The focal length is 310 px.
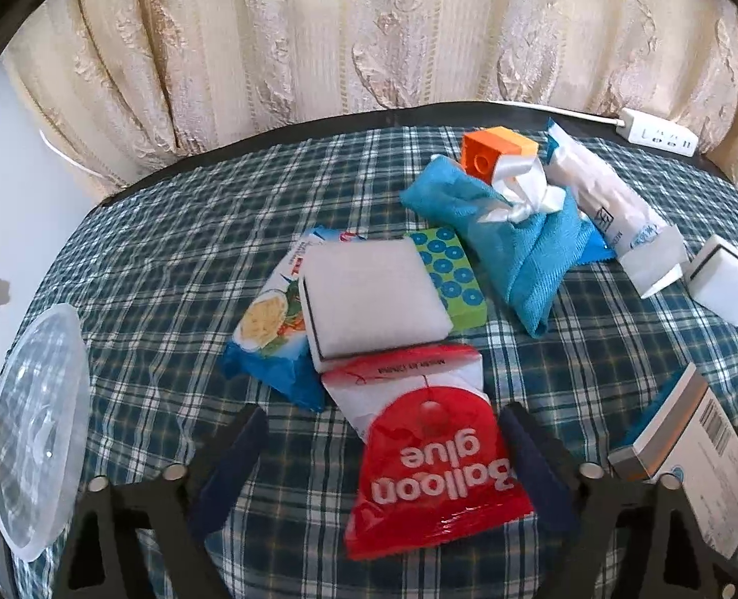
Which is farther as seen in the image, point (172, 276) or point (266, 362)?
point (172, 276)

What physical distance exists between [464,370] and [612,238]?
14.0 centimetres

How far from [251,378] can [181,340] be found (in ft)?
0.21

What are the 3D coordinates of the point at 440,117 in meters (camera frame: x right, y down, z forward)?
(0.080, -0.214, 0.313)

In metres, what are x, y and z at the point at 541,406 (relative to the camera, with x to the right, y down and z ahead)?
(0.073, 0.045, 0.112)

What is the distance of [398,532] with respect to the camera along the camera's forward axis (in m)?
0.07

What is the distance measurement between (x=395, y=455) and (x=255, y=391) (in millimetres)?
84

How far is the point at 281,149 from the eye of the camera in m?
0.32

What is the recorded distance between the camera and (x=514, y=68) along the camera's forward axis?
0.874 ft

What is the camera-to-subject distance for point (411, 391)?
0.10 metres

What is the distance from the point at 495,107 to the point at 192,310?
0.38 metres

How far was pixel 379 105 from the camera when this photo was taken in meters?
0.34

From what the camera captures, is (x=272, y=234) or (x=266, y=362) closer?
(x=266, y=362)

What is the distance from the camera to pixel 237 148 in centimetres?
35.0

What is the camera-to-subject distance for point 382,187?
22.8cm

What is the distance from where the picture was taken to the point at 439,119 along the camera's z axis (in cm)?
31.0

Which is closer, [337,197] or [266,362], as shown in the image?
[266,362]
